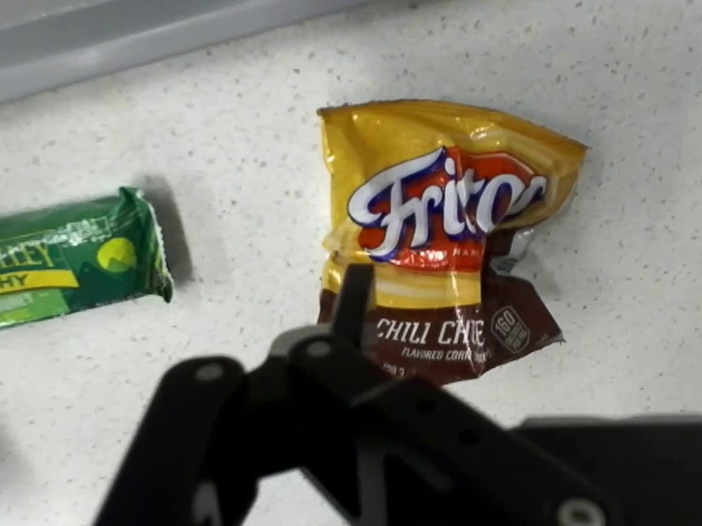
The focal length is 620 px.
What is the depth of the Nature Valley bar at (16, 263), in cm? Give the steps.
Physical size ≈ 4.2 cm
Edge pixels: (7, 216), (28, 322)
Apparent size = √((28 - 7)² + (322 - 216)²) = 108 px
Depth = focal length · physical size / apparent size = 620 · 4.2 / 108 = 24.1 cm
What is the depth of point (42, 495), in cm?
31.2
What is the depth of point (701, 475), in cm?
8.3
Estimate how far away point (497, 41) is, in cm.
25.0
